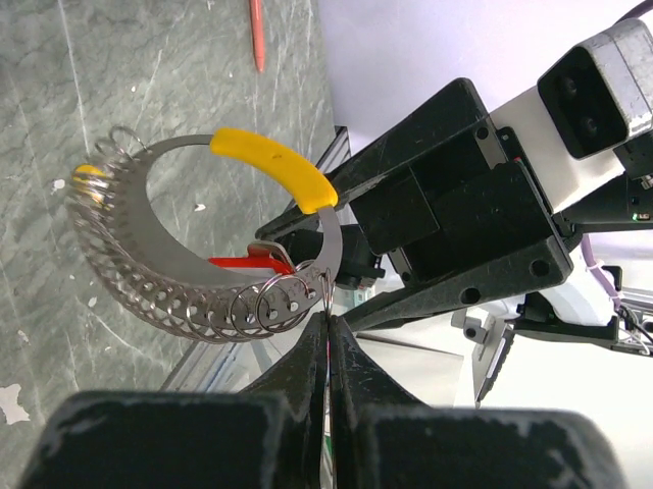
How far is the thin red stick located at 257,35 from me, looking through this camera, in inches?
It's about 17.5 inches away.
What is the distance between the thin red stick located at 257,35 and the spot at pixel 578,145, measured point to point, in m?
roughly 0.388 metres
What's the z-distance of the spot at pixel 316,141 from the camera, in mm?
659 millimetres, roughly.
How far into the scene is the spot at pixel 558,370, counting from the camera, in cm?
Estimated at 134.1 centimetres.
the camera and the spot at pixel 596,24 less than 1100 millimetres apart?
Yes.
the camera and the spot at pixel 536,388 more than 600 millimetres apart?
Yes.
